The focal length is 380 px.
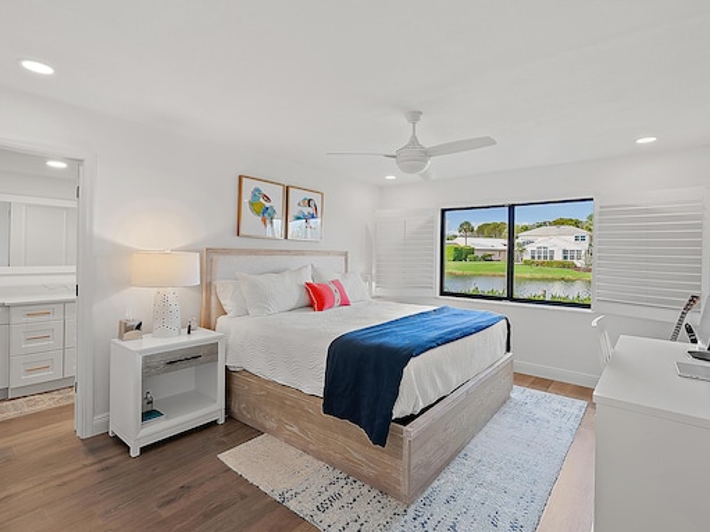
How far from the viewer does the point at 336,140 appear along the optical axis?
11.6ft

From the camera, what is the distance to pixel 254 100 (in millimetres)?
2644

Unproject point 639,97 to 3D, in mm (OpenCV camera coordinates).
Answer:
(1854, -1096, 2475)

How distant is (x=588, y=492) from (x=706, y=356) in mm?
1044

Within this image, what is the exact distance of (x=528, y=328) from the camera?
4.52m

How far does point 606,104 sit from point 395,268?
3.24 m

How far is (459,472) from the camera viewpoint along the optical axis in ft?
8.14

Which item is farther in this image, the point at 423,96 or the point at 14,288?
the point at 14,288

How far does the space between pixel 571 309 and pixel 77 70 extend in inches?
187

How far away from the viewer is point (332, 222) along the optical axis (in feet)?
16.3

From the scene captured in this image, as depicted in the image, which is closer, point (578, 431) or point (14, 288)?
point (578, 431)

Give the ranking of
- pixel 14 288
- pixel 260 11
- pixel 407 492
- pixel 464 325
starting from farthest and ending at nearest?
1. pixel 14 288
2. pixel 464 325
3. pixel 407 492
4. pixel 260 11

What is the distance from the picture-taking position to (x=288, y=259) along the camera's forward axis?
168 inches

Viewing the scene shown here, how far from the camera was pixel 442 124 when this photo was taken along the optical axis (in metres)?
3.01

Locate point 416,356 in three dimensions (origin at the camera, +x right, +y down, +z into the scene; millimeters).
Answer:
(360, 526, 2256)

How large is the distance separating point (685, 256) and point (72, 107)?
513 cm

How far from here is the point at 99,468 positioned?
2.47 meters

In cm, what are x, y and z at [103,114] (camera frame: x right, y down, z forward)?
(-191, -115, 290)

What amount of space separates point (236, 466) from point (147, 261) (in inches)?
61.9

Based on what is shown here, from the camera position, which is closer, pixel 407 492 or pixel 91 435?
pixel 407 492

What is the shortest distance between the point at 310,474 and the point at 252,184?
2724mm

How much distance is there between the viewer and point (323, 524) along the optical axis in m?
1.99

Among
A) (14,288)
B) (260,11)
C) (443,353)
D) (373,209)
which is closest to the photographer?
(260,11)
